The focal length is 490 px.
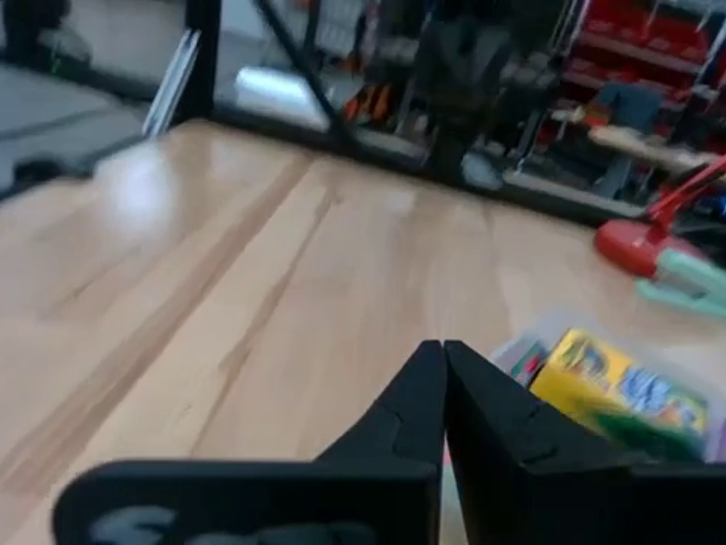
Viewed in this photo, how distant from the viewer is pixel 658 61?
382.1cm

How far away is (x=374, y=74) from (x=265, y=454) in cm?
32.9

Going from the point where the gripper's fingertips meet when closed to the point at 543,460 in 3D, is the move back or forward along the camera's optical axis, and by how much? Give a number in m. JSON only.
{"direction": "back", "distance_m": 0.052}

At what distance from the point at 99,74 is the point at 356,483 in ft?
2.72

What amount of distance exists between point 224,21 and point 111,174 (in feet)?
1.08

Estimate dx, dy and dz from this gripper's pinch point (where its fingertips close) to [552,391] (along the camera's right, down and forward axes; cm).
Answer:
(10.0, 5.4, 18.5)

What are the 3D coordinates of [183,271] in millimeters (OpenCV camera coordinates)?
(-132, 0, 372)

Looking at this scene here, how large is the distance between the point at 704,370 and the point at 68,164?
1.999ft

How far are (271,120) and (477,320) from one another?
0.46 meters

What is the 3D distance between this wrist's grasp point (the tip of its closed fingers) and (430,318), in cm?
28.7

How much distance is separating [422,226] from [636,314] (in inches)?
9.54

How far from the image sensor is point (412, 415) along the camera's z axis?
0.07 m

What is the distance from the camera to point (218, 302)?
0.35 meters

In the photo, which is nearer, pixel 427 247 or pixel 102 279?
pixel 102 279

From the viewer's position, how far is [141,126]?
0.61 metres

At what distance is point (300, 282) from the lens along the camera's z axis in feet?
1.30

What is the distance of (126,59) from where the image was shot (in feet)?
2.51

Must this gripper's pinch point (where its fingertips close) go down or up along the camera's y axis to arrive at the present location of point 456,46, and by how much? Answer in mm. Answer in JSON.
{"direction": "up", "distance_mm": 205}

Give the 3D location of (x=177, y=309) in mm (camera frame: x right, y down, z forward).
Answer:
(-122, 25, 332)

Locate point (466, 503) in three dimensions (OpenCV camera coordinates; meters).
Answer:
(0.018, 0.040, 0.083)

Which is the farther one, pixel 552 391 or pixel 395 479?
pixel 552 391

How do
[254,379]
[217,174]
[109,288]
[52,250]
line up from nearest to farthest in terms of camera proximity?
[254,379], [109,288], [52,250], [217,174]

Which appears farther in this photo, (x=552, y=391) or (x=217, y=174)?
(x=217, y=174)

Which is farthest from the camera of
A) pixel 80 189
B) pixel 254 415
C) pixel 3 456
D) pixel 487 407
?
pixel 80 189

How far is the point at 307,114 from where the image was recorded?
75.5 cm

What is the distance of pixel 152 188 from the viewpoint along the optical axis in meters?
0.48

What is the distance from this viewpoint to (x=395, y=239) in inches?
19.91
